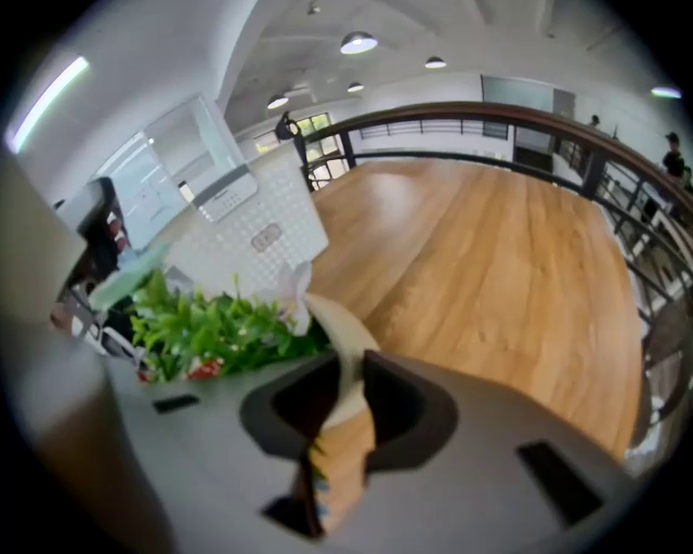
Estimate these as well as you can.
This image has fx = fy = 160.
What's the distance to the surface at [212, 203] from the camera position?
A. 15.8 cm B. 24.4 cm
A
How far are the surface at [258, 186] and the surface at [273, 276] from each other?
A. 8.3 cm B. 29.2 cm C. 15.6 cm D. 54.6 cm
C
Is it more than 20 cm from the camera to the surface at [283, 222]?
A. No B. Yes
B
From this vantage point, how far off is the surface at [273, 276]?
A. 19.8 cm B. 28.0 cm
B
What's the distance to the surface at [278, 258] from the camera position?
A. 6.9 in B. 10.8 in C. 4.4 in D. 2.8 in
B
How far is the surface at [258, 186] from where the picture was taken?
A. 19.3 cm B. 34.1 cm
A
